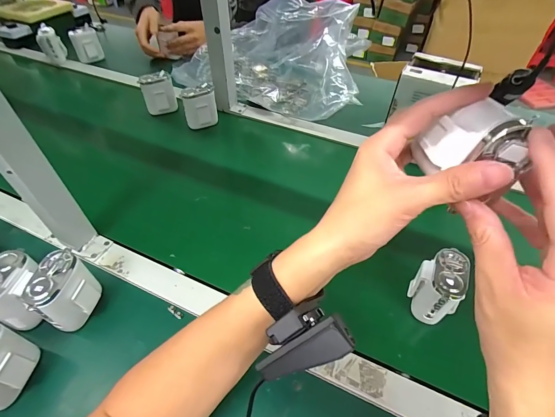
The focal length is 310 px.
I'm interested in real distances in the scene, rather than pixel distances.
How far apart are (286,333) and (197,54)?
0.68 m

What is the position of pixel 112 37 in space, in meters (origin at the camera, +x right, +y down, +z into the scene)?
(-0.616, -0.637, 1.161)

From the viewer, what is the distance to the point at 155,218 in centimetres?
58.4

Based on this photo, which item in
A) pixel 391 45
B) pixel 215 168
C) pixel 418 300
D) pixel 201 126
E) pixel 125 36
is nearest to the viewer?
pixel 418 300

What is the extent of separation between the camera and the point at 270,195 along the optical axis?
926 mm

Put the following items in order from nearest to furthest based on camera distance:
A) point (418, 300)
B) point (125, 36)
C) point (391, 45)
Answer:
point (418, 300) < point (125, 36) < point (391, 45)

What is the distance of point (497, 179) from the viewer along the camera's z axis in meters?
0.18

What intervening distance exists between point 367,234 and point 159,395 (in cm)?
21.0

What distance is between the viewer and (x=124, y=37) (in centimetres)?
121.5

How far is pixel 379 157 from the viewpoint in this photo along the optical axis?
221 millimetres

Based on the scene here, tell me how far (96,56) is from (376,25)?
2.20 metres

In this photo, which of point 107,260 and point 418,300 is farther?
point 107,260

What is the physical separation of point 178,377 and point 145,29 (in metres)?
0.90

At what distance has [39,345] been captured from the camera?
14.82 inches

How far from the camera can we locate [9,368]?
31.9 centimetres

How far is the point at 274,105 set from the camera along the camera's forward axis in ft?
2.40

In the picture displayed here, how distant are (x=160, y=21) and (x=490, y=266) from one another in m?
0.97

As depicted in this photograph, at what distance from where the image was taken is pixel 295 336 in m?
0.22

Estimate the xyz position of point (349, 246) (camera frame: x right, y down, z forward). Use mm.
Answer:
(50, 26, 215)

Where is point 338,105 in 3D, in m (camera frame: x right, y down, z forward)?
(0.132, -0.221, 0.671)

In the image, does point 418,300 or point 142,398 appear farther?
point 418,300

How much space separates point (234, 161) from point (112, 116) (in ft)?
1.93
